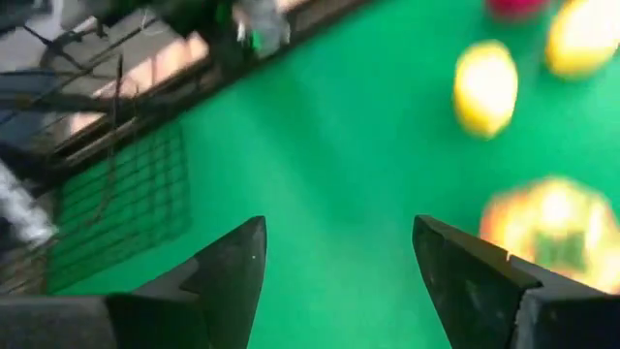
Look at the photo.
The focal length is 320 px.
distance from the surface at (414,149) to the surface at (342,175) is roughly 7.7 cm
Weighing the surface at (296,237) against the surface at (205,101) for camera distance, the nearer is the surface at (296,237).
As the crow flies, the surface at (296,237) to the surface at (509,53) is 29.4 cm.
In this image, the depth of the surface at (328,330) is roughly 26.8 cm.
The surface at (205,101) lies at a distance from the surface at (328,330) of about 35.7 cm.
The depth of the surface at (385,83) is 36.7 cm.
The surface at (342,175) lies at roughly 33.1 cm from the camera.
